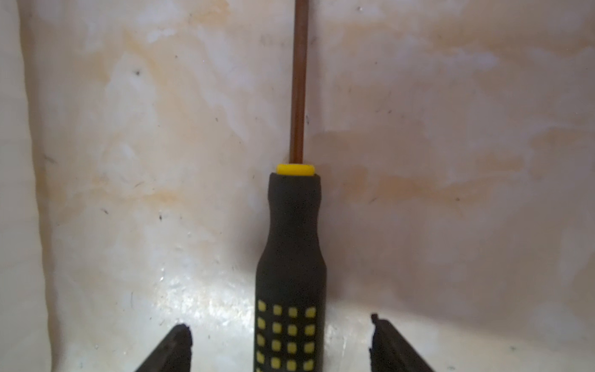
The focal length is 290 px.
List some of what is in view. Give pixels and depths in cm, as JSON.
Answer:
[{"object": "screwdriver", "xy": [289, 288], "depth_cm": 9.3}]

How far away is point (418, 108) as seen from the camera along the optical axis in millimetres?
101

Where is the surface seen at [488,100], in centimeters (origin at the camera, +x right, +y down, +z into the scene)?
(6.2, -2.6, 9.9)

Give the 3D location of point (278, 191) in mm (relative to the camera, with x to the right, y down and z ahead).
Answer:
(-7, 2, 96)

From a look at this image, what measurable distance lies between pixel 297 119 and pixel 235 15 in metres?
0.041

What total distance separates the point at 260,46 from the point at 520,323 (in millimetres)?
130

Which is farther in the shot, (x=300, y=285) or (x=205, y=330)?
(x=205, y=330)

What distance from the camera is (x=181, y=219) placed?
0.372 ft

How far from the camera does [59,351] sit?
128 mm

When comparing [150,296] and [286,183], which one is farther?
[150,296]

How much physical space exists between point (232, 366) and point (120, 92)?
4.58 inches

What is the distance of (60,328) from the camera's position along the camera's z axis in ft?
0.415

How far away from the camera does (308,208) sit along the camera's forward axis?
3.81 inches

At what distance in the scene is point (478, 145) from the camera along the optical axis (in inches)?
3.98

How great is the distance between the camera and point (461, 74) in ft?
0.324

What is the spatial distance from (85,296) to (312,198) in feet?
0.375

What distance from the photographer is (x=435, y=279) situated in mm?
108
